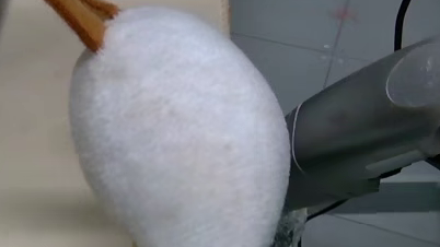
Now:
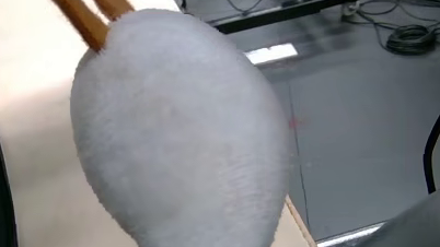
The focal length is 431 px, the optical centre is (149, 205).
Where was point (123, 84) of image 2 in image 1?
moved
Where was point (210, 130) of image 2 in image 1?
moved
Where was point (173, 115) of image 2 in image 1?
moved
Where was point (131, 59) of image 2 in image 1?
moved
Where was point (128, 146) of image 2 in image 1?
moved
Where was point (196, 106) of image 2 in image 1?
moved
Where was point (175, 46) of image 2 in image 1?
moved
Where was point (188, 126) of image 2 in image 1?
moved
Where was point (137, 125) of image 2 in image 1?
moved
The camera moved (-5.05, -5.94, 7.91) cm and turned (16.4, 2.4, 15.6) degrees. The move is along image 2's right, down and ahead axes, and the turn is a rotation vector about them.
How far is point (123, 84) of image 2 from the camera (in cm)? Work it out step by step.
Same point in image 1: it moved, so can't triangulate
Depth ≈ 7.0 cm
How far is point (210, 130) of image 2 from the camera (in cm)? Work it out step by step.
Same point in image 1: it moved, so can't triangulate
Depth ≈ 6.6 cm
